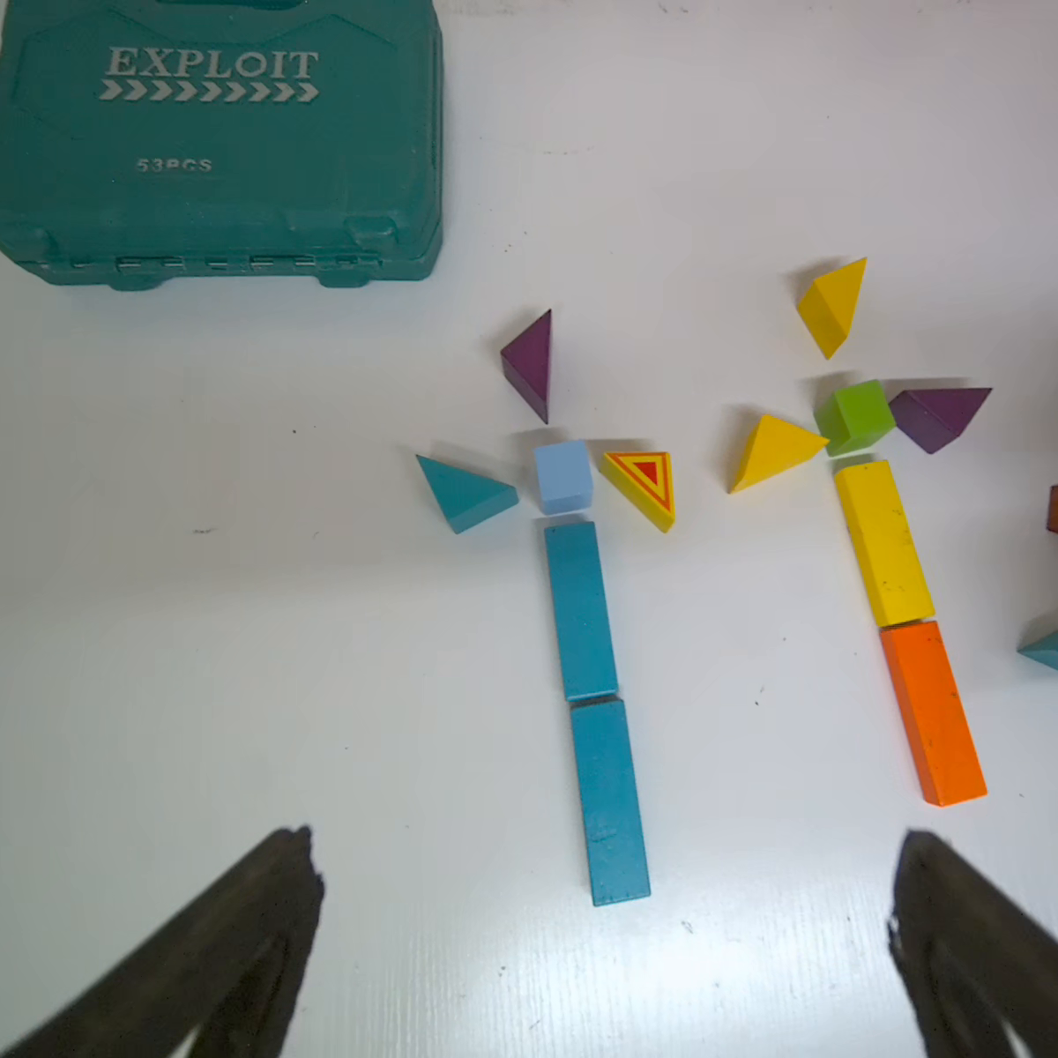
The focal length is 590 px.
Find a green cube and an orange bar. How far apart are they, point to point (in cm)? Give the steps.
Green cube: at (855, 416), depth ≈ 34.5 cm
Orange bar: at (935, 716), depth ≈ 32.3 cm
Gap in the image plane ≈ 16.1 cm
Depth gap = 34.5 - 32.3 = 2.2 cm
Straight-line distance = sqrt(gap in the image plane^2 + depth gap^2) = sqrt(16.1^2 + 2.2^2) = 16.2 cm
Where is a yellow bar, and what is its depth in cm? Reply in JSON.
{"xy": [882, 553], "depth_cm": 34.4}
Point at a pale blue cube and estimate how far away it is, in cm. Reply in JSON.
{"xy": [564, 478], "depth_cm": 32.4}
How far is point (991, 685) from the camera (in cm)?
34.3
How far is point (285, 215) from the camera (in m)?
0.33
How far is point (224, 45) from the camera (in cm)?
34.8
